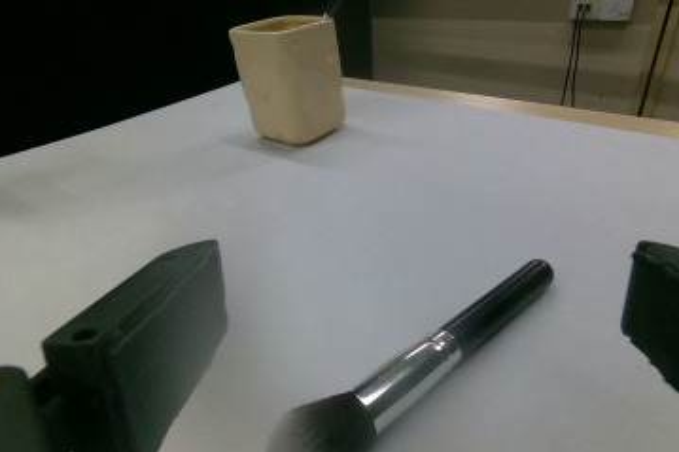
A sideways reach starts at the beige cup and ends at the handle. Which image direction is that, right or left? Right.
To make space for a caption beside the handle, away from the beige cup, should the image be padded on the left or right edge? Right.
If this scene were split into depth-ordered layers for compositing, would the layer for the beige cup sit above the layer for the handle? No.
